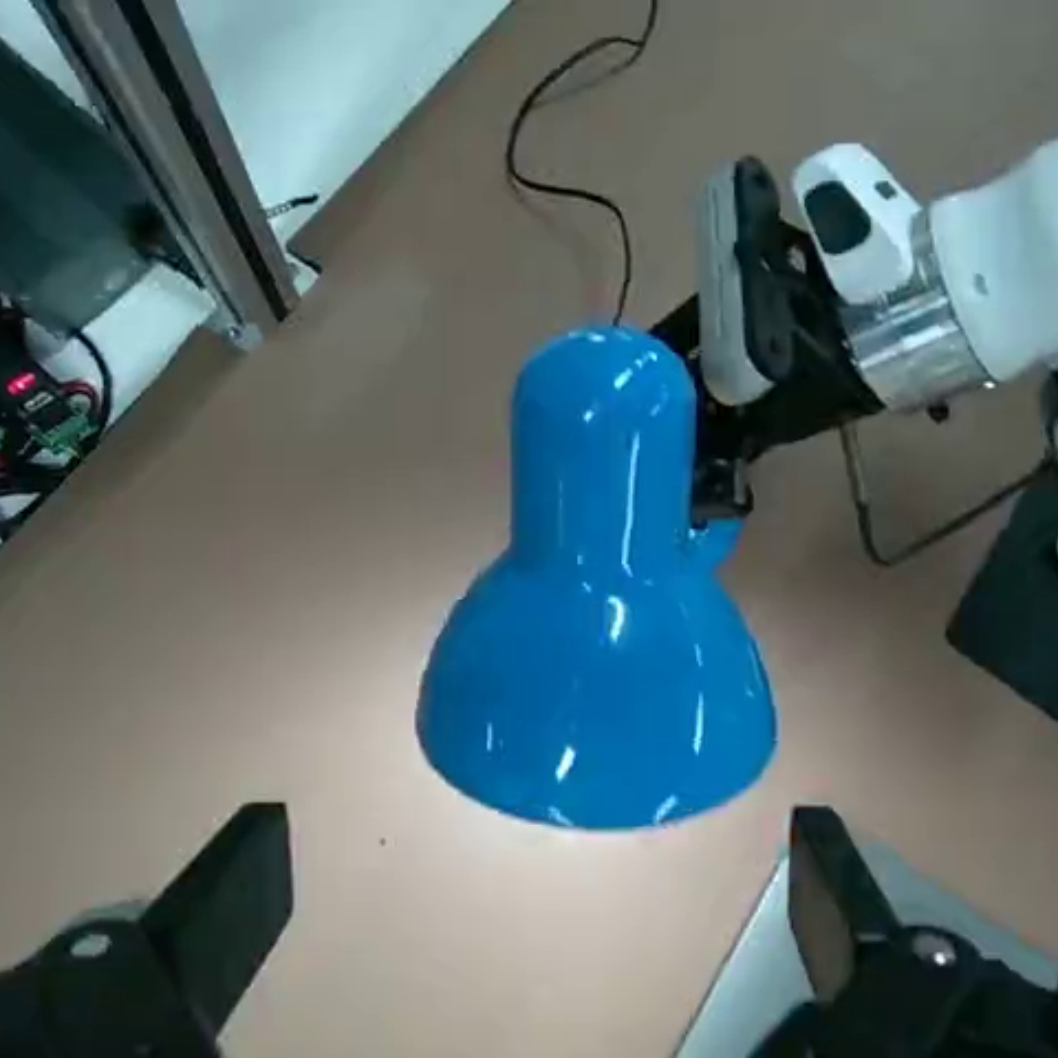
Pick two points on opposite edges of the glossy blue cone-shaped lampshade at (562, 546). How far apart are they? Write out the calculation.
Physical size ≈ 13.2 cm
Edges: (527, 364), (616, 827)
Size in pixels = sqrt((616 - 527)^2 + (827 - 364)^2) = 471 px
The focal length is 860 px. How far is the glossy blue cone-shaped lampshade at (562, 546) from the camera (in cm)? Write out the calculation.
Distance from the camera = focal length * physical size / size in pixels = 860 * 13.2 / 471 = 24.1 cm
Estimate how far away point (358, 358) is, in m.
0.577
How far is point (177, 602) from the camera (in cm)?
52.8
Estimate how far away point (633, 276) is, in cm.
61.3
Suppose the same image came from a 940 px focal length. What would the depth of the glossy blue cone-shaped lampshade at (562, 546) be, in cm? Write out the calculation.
Distance from the camera = focal length * physical size / size in pixels = 940 * 13.2 / 471 = 26.3 cm
